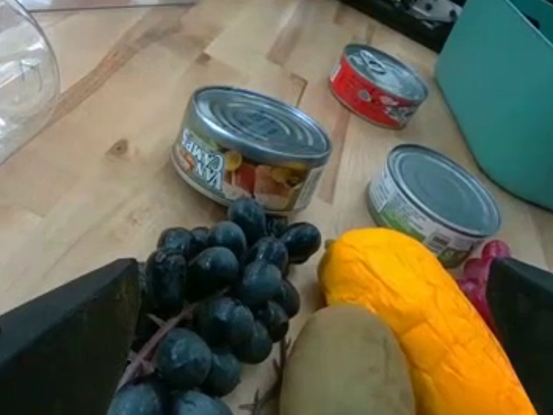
Estimate the real-world distance between the point at x=243, y=179 and the point at x=342, y=72. Give it in inches. Digits only.
Answer:
8.8
i need the depth for the point at x=221, y=230
Give it in inches. Digits only.
Answer:
8.3
Distance of the point at x=527, y=132 from the lens (inches)? Digits only.
Answer:
16.5
Tell me if the point at x=342, y=72 is nearer to the camera than 10 in. (Y/N)
Answer:
N
Work out how far the point at x=552, y=25 is from the camera's viewpoint. Give it in inches. Digits only.
Answer:
23.5
Where along the depth axis is the point at x=243, y=179, counting from the camera (inches)? Digits only.
Answer:
9.8
